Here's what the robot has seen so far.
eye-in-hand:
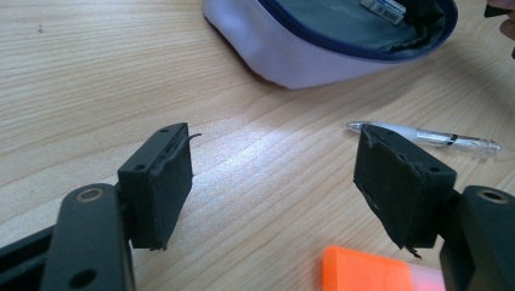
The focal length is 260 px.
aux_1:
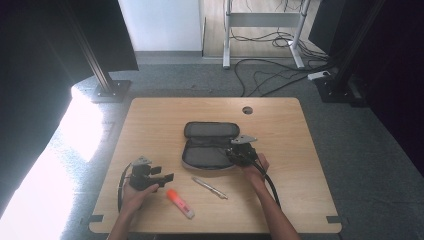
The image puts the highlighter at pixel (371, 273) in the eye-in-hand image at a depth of twelve centimetres.
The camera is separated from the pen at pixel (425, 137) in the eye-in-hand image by nineteen centimetres.
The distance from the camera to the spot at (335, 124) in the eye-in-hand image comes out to eighteen centimetres.
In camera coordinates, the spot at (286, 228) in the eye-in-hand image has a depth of thirteen centimetres.
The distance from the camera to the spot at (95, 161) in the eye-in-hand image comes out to twelve centimetres.
